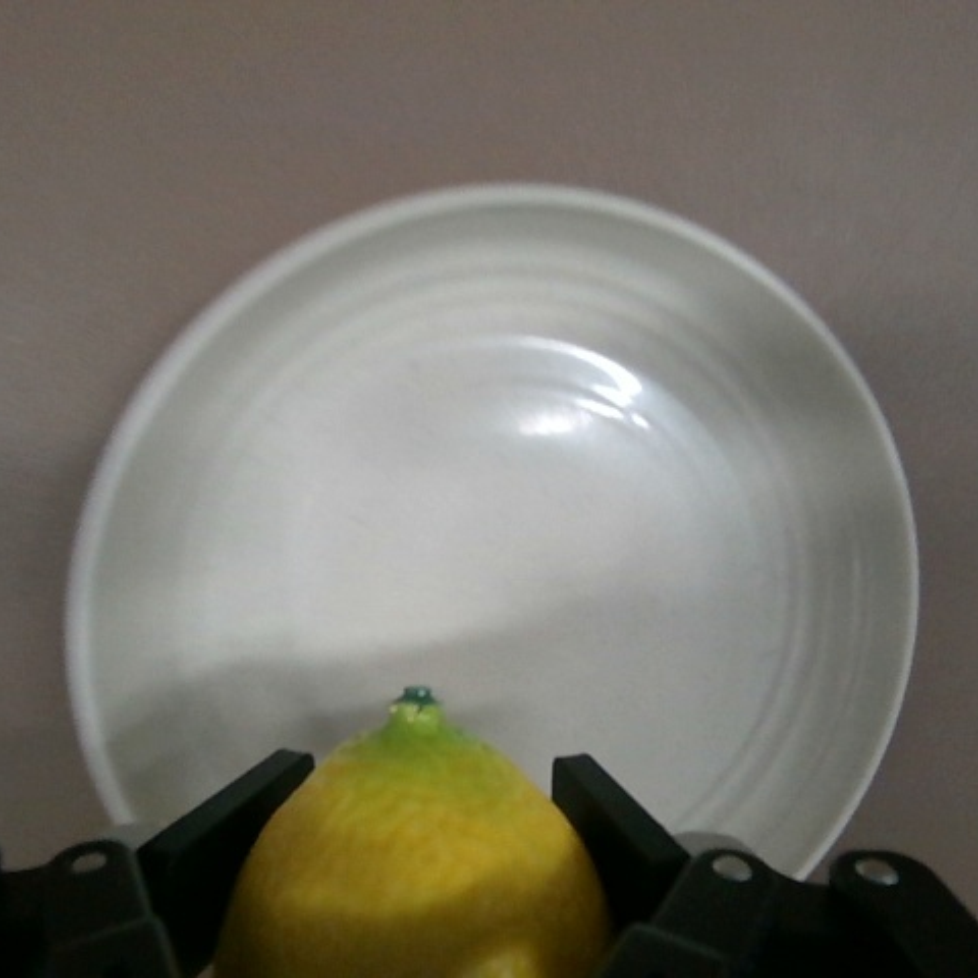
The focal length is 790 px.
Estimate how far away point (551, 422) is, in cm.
18.9
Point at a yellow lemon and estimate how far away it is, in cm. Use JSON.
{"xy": [414, 866], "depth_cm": 9.7}
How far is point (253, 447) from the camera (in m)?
0.17
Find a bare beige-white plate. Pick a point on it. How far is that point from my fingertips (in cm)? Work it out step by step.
Where the fingertips would meet: at (435, 796), depth: about 16.4 cm
Bare beige-white plate: at (490, 510), depth: about 18.8 cm
Forward = object depth - fingertip depth = 18.8 - 16.4 = 2.4 cm
Right of the fingertips: about 1.1 cm
Down from the fingertips: about -5.9 cm
Total distance = sqrt(forward^2 + right^2 + down^2) = sqrt(2.4^2 + 1.1^2 + (-5.9)^2) = 6.5 cm
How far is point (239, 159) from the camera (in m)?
0.18
